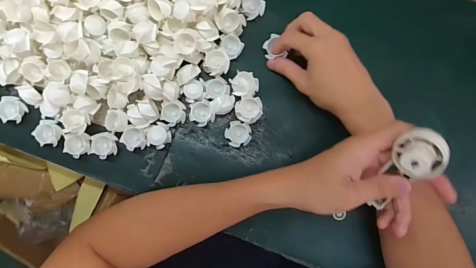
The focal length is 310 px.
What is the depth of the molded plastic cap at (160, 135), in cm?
39.2
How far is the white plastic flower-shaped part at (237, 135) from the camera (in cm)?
39.3
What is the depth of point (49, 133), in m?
0.38
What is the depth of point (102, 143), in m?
0.38
